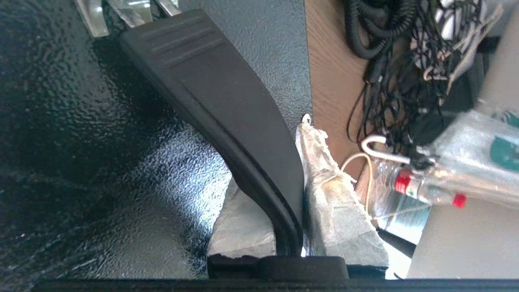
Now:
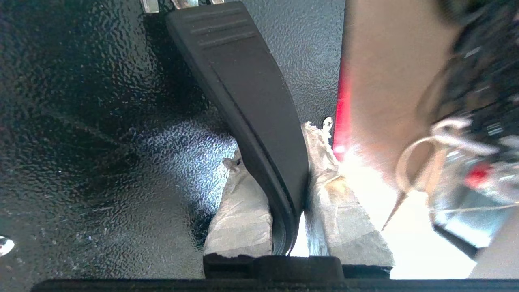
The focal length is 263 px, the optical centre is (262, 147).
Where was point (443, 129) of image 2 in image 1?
[368, 145]
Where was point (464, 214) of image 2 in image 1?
[399, 216]
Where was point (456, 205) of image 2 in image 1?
[392, 210]
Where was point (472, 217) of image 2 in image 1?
[406, 217]
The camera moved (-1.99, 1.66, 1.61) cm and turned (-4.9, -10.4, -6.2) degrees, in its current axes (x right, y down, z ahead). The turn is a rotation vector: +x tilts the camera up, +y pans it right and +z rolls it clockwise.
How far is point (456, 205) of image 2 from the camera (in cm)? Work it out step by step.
Match in image 1: (392, 210)
Lens distortion: small
Without the rotation = (392, 210) rotated by (4.9, 10.4, 6.2) degrees = (447, 210)
Disparity in x = 447 - 456 = -9 px, too small to triangulate
Estimated depth ≈ 85.3 cm
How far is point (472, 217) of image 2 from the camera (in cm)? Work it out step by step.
Match in image 1: (406, 217)
Lens distortion: small
Without the rotation = (406, 217) rotated by (4.9, 10.4, 6.2) degrees = (463, 220)
Disparity in x = 463 - 472 = -9 px, too small to triangulate
Estimated depth ≈ 86.0 cm
